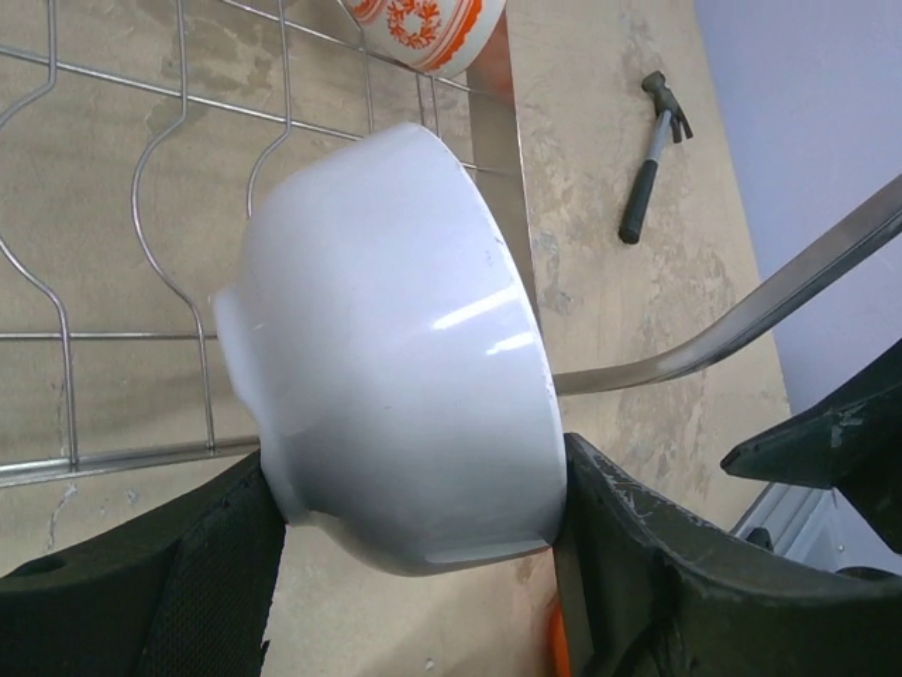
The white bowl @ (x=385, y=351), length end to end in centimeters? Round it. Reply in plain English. Around 8 centimetres, longest side.
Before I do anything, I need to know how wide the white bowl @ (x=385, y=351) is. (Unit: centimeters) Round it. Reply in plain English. Around 5 centimetres across.
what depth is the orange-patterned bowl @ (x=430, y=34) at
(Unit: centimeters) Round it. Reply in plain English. Looks like 23 centimetres.
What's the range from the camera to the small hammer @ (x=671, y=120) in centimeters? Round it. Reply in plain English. Depth: 53 centimetres.
